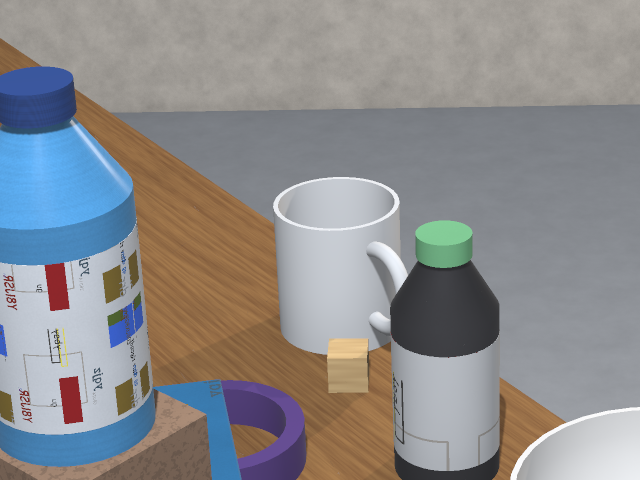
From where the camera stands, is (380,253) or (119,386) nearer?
(119,386)

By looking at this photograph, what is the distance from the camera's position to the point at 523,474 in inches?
34.57

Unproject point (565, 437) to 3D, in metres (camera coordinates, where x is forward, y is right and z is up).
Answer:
(0.906, 0.126, -0.101)

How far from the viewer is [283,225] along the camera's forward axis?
42.72 inches

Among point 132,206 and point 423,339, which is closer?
point 132,206

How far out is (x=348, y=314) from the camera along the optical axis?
109.3cm

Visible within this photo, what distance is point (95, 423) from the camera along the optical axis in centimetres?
69.0

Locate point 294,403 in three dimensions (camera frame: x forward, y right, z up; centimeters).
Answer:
(101.0, -1.5, -9.4)

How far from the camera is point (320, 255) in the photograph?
107.6 centimetres

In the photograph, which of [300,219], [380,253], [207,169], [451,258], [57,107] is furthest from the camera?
[207,169]

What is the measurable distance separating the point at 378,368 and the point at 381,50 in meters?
2.862

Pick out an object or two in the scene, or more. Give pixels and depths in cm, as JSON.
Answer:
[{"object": "block", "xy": [348, 365], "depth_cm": 105.6}, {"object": "mug", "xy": [337, 262], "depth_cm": 107.7}]

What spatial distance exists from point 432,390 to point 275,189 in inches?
105.18

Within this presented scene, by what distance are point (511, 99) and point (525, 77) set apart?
0.060m

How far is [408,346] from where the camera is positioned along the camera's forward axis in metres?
0.933

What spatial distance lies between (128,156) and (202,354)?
33.0cm

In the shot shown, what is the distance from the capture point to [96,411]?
68.8 centimetres

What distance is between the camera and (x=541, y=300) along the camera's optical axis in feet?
10.251
